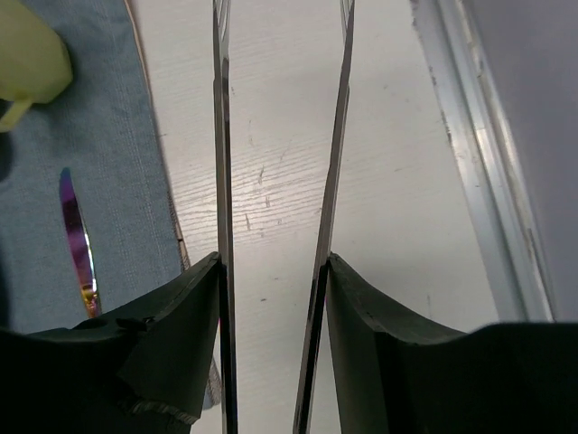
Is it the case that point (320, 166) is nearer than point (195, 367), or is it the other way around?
point (195, 367)

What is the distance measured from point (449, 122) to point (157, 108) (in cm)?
25.4

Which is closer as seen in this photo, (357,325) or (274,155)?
(357,325)

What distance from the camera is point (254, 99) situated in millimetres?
309

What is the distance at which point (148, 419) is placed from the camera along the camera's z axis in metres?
0.076

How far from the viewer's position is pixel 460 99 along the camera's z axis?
0.297m

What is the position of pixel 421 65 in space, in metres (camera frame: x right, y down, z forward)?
(0.113, -0.134, 0.300)

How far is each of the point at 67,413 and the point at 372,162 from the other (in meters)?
0.282

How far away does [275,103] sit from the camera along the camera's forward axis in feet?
1.009

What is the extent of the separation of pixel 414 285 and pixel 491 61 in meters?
0.200

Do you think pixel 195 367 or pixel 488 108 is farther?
pixel 488 108

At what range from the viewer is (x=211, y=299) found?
126 millimetres

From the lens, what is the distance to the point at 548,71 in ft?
0.899

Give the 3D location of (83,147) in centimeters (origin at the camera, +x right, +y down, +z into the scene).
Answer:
(-18.6, -6.7, 31.7)

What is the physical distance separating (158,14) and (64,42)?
3.48 inches

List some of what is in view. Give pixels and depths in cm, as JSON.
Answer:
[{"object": "metal rail", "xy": [470, 181], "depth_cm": 29.6}]

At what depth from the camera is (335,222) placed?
303mm

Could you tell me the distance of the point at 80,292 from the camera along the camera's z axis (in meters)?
0.315
